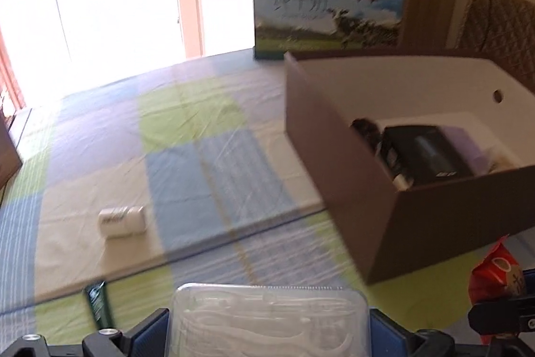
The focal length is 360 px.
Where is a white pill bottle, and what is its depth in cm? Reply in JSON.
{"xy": [122, 221], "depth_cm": 32.6}
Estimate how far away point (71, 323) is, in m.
0.28
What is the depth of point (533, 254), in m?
0.32
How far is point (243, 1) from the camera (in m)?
1.44
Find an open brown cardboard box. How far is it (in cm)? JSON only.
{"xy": [324, 153], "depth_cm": 33.2}
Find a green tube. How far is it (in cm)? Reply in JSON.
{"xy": [99, 303], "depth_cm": 29.0}
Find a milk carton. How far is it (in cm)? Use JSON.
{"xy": [328, 11], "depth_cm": 53.1}
